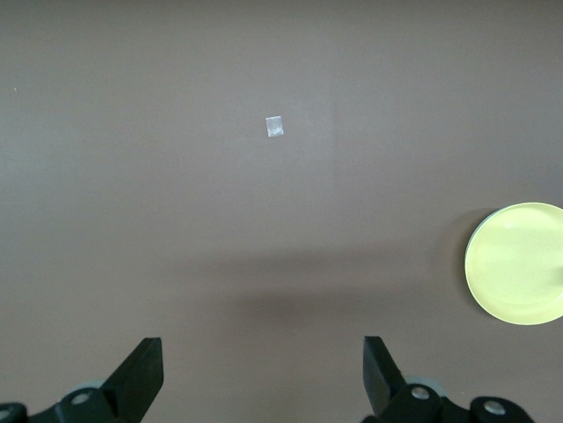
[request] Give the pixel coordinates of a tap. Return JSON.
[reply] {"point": null}
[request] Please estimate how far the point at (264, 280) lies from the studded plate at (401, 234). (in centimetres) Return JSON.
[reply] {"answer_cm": null}
